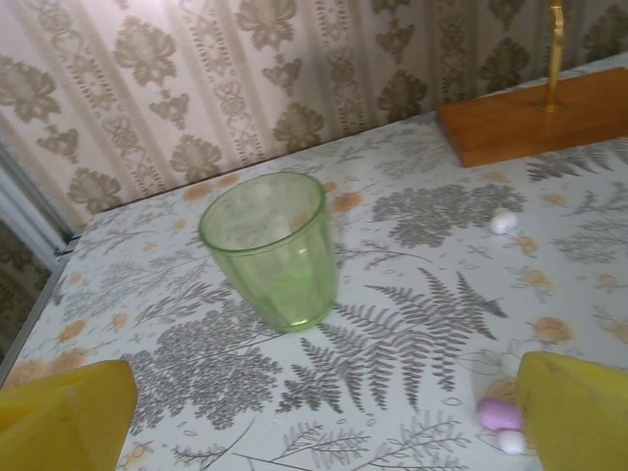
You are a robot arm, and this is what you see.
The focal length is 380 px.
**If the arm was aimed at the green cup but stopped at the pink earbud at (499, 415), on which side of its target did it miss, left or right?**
Right.

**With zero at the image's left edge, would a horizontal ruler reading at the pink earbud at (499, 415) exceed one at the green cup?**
Yes.

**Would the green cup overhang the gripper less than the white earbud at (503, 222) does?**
No.

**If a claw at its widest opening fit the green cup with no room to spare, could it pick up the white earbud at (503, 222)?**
Yes.

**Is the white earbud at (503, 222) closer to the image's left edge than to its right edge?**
No.

